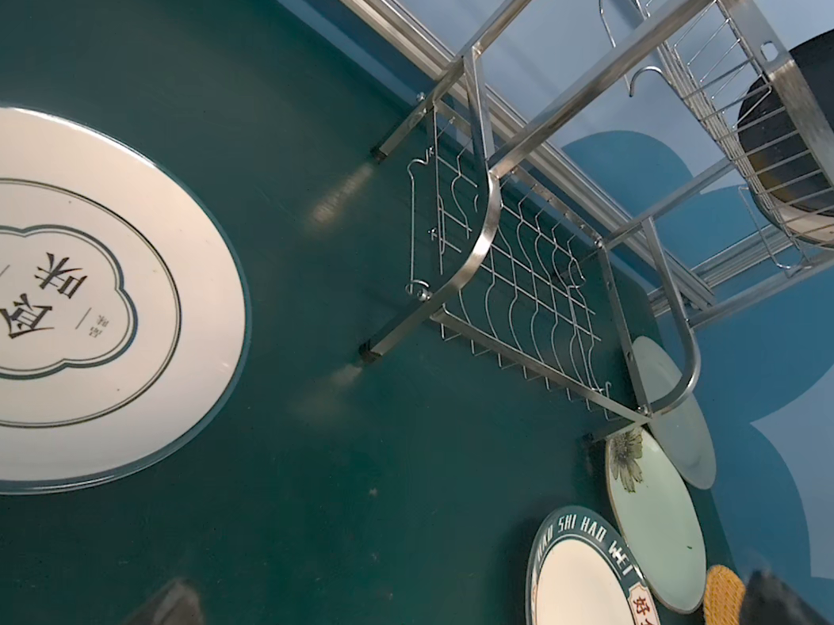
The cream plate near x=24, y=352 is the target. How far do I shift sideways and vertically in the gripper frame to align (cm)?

left: 21.3 / down: 5.3

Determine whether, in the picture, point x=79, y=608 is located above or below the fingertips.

below

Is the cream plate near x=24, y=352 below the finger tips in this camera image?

no

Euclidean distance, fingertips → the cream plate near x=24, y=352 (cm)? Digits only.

26.5

